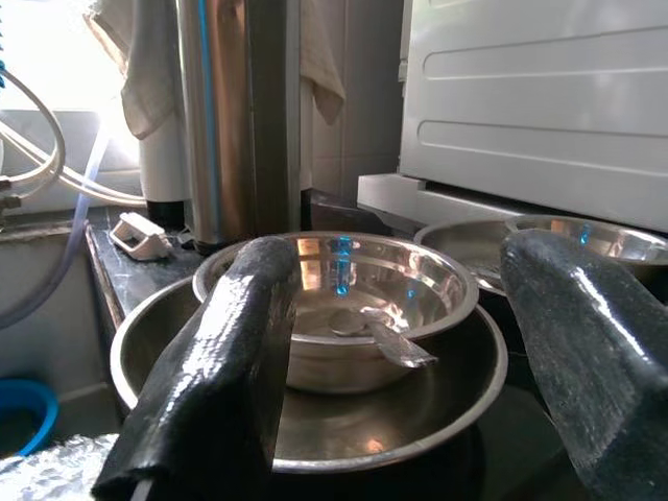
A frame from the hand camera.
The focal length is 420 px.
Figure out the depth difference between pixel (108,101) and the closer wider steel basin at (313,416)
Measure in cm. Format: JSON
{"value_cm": 32.0}
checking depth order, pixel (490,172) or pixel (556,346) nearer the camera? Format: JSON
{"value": "pixel (556,346)"}
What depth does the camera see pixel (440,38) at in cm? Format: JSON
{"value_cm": 50.1}
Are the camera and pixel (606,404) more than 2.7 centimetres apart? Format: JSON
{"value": true}
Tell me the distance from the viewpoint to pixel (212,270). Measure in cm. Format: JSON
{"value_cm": 21.3}
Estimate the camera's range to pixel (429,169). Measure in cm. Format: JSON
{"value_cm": 54.3}
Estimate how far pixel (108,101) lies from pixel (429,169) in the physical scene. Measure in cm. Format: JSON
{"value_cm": 41.6}
